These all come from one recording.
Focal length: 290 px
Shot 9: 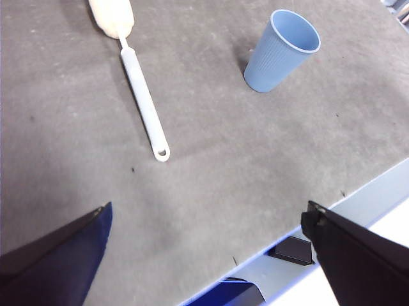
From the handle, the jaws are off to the right as seen in the photo.
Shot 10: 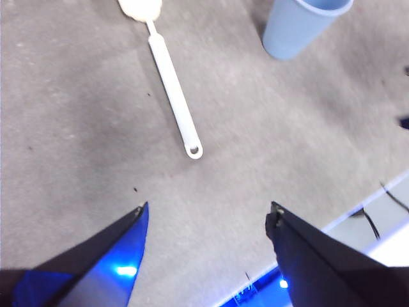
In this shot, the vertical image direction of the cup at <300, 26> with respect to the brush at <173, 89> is up.
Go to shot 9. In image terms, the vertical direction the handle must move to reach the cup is up.
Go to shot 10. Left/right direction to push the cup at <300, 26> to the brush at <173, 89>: left.
